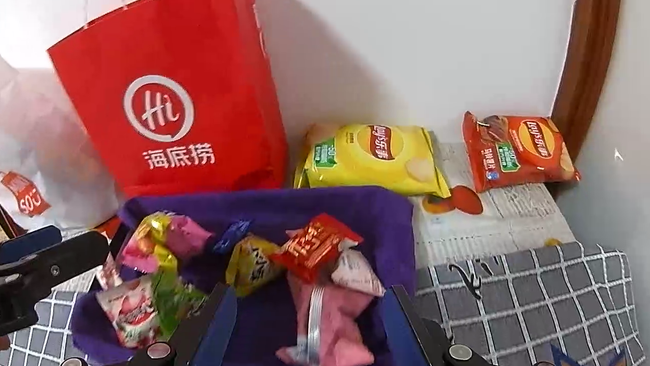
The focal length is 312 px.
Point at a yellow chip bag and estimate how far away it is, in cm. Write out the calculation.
Location: (370, 158)
Edges: (305, 153), (437, 163)
Span in pixels = √((437 − 305)² + (163 − 153)²) = 132 px
Actual span ≈ 16.6 cm
Depth = focal length × actual span / span in pixels = 312 × 16.6 / 132 = 39.2 cm
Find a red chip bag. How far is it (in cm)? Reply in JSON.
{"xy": [518, 153], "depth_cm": 35.5}
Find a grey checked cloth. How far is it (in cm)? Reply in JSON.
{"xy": [531, 312], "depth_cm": 24.4}
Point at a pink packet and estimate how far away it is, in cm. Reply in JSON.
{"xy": [334, 322], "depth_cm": 22.8}
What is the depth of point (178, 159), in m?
0.34
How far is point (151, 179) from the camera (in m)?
0.36
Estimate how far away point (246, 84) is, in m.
0.27
